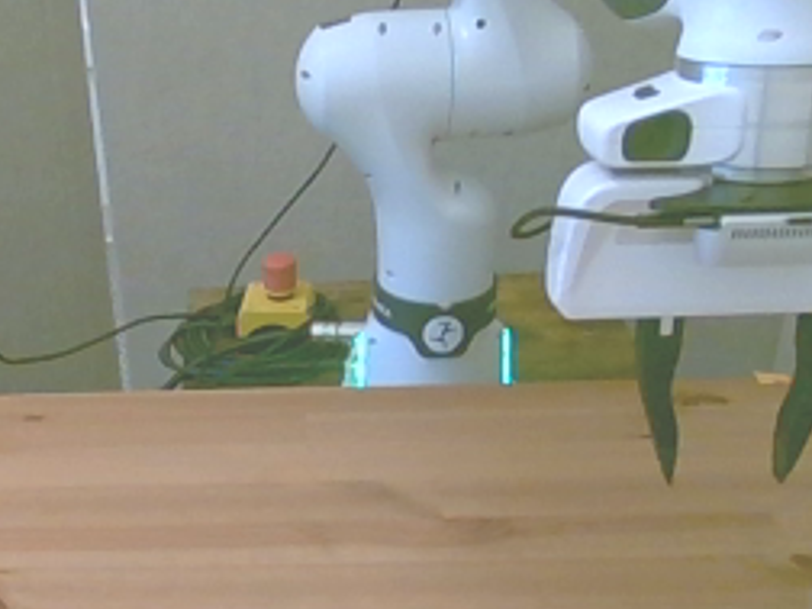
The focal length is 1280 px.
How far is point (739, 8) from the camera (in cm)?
56.3
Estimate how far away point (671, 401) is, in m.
0.666
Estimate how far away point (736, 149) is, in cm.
58.0
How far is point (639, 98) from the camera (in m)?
0.608
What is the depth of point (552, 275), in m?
0.634
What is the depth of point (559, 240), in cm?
62.5
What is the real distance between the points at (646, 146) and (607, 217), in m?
0.041
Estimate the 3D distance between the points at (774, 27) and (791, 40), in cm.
0.9
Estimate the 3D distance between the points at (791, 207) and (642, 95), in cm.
9.0
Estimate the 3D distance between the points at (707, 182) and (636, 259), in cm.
4.8
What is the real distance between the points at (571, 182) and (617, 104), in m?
0.041
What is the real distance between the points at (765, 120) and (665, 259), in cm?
8.0
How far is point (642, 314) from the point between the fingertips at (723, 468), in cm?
10.7
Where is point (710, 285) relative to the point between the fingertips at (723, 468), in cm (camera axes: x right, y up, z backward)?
-2.9, 9.0, 6.2
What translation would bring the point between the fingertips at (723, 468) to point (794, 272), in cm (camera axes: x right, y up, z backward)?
1.0, 9.5, 6.8
